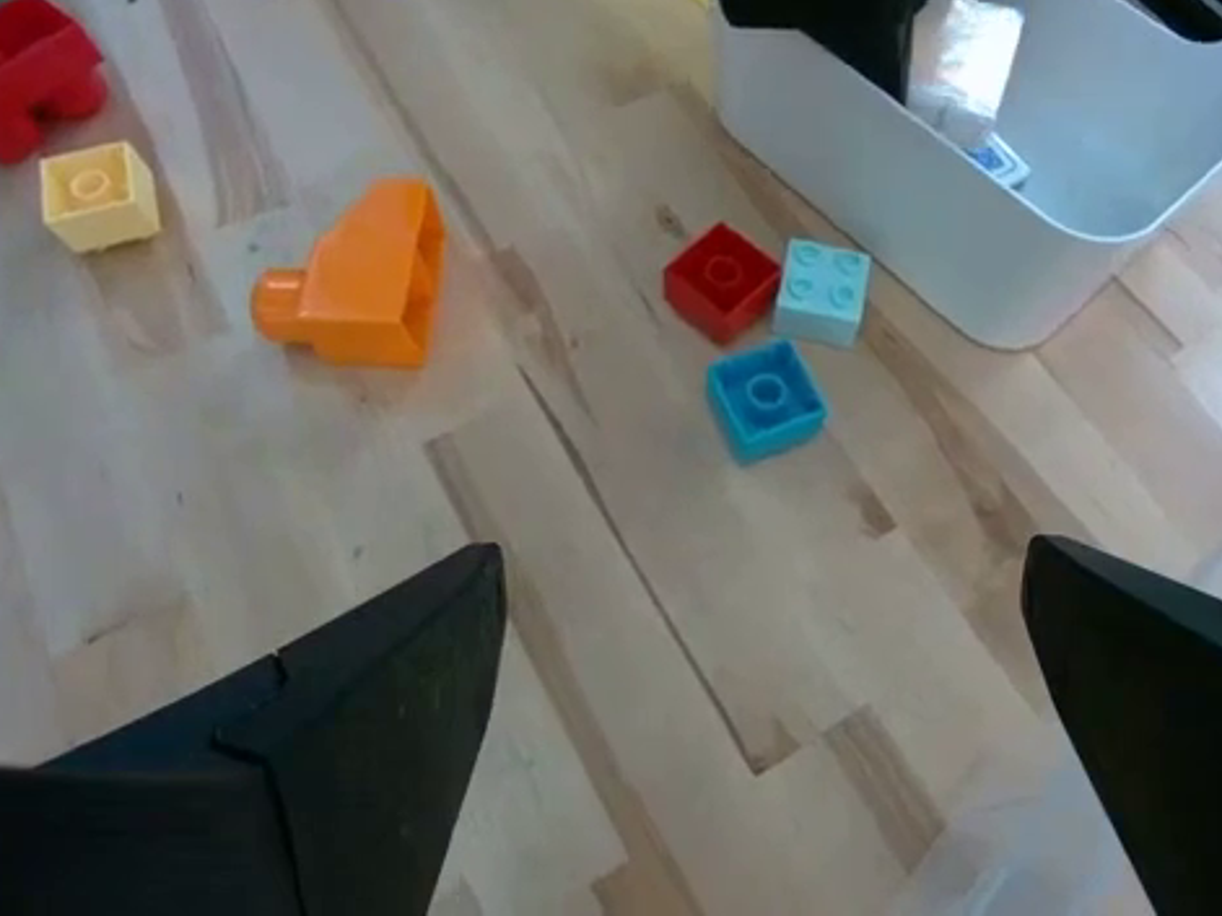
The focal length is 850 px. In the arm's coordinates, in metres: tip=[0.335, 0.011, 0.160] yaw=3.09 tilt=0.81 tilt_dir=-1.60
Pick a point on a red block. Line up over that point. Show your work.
Red block: at (1, 76)
Going straight down, the gripper lands at: (748, 745)
Offset right in the image ≈ -0.280 m
Offset up in the image ≈ 0.232 m
Image right, in the arm's axes = (cos(yaw), sin(yaw)) = (cos(3.09), sin(3.09)) = (-0.999, 0.052)
Image up, in the arm's axes = (-sin(yaw), cos(yaw)) = (-0.052, -0.999)
Move = offset right * image right + offset up * image up = -0.280 * (-0.999, 0.052) + 0.232 * (-0.052, -0.999) = (0.268, -0.246) m
Goal = tip + move = (0.335, 0.011) + (0.268, -0.246) = (0.603, -0.235) m
Distance to move = sqrt(0.268^2 + (-0.246)^2) = 0.364 m
Lined up to begin with (within 0.02 m)? 0.364 >= 0.02, so no
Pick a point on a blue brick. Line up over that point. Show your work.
Blue brick: at (769, 406)
Going straight down, the gripper lands at: (748, 745)
Offset right in the image ≈ 0.009 m
Offset up in the image ≈ 0.107 m
Image right, in the arm's axes = (cos(yaw), sin(yaw)) = (cos(3.09), sin(3.09)) = (-0.999, 0.052)
Image up, in the arm's axes = (-sin(yaw), cos(yaw)) = (-0.052, -0.999)
Move = offset right * image right + offset up * image up = 0.009 * (-0.999, 0.052) + 0.107 * (-0.052, -0.999) = (-0.015, -0.106) m
Goal = tip + move = (0.335, 0.011) + (-0.015, -0.106) = (0.320, -0.095) m
Distance to move = sqrt((-0.015)^2 + (-0.106)^2) = 0.107 m
Lined up to begin with (within 0.02 m)? 0.107 >= 0.02, so no
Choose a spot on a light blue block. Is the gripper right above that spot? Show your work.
Light blue block: at (826, 271)
Going straight down, the gripper lands at: (748, 745)
Offset right in the image ≈ 0.031 m
Offset up in the image ≈ 0.166 m
Image right, in the arm's axes = (cos(yaw), sin(yaw)) = (cos(3.09), sin(3.09)) = (-0.999, 0.052)
Image up, in the arm's axes = (-sin(yaw), cos(yaw)) = (-0.052, -0.999)
Move = offset right * image right + offset up * image up = 0.031 * (-0.999, 0.052) + 0.166 * (-0.052, -0.999) = (-0.040, -0.164) m
Goal = tip + move = (0.335, 0.011) + (-0.040, -0.164) = (0.295, -0.153) m
Distance to move = sqrt((-0.040)^2 + (-0.164)^2) = 0.169 m
Lined up (within 0.02 m)? 0.169 >= 0.02, so no
